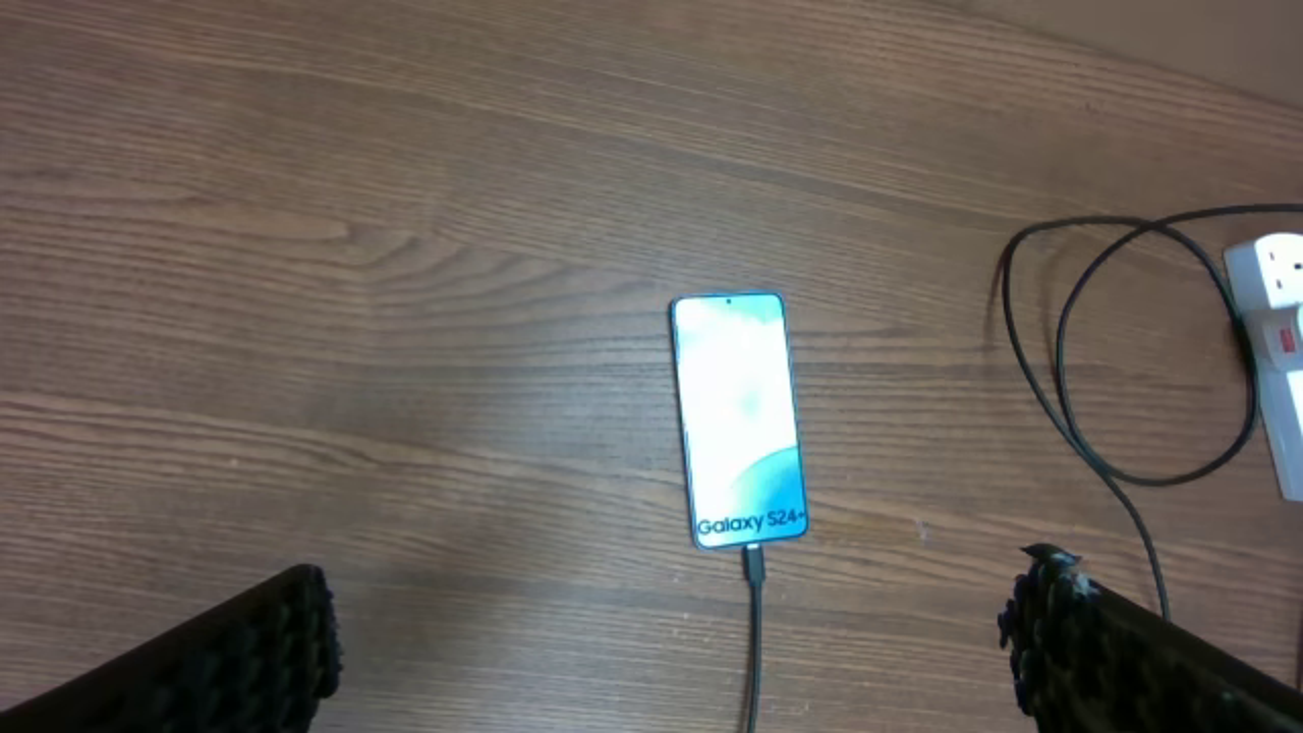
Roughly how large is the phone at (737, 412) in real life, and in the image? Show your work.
Actual span ≈ 15.7 cm
Edges: (725, 293), (752, 542)
Span in pixels = √((752 − 725)² + (542 − 293)²) = 250 px
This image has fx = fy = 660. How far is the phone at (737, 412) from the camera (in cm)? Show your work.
Distance = focal length × actual span / span in pixels = 660 × 15.7 / 250 = 41.4 cm
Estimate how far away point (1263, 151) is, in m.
0.547
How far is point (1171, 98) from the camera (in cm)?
53.4
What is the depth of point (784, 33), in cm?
46.6
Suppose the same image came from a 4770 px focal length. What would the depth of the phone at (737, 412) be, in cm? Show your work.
Distance = focal length × actual span / span in pixels = 4770 × 15.7 / 250 = 299.6 cm
